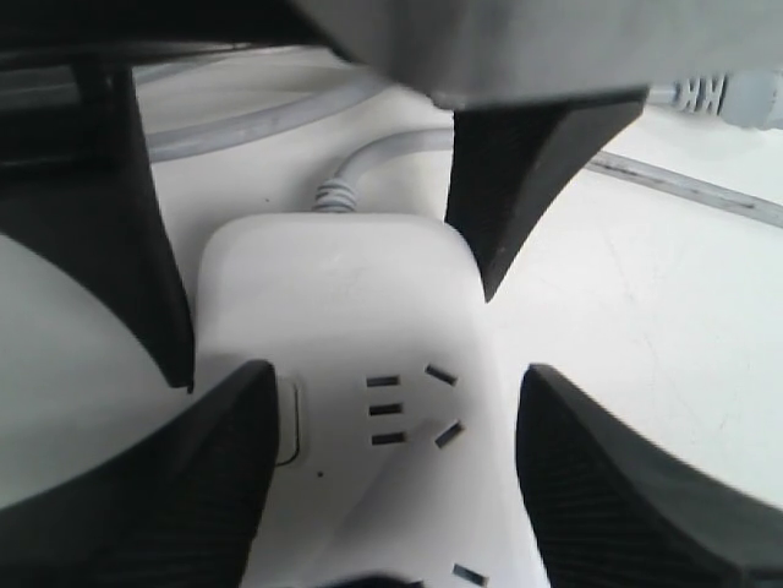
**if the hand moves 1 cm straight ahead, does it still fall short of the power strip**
yes

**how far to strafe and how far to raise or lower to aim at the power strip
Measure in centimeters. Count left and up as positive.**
0.8, 1.8

